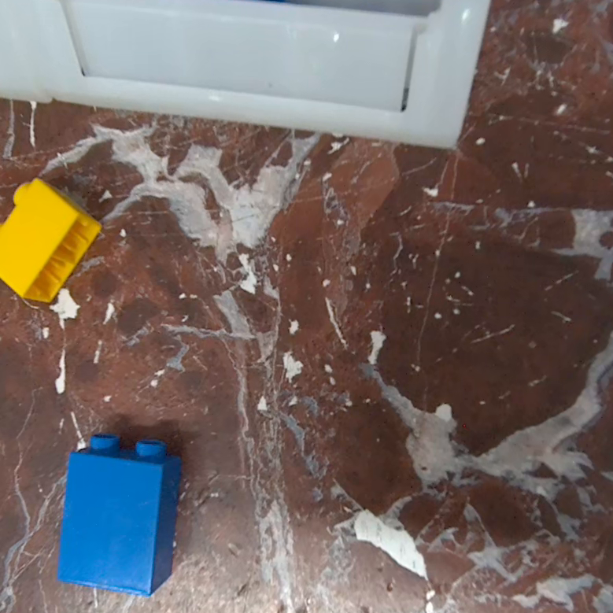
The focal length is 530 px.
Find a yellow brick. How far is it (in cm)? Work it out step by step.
Position in the image: (37, 245)
Endpoints: (7, 284), (67, 199)
Span in pixels = √((67 - 7)² + (284 - 199)²) = 104 px
True span ≈ 3.2 cm
Distance = focal length × true span / span in pixels = 530 × 3.2 / 104 = 16.3 cm
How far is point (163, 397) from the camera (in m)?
0.181
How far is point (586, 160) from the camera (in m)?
0.165
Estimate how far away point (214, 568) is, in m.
0.178
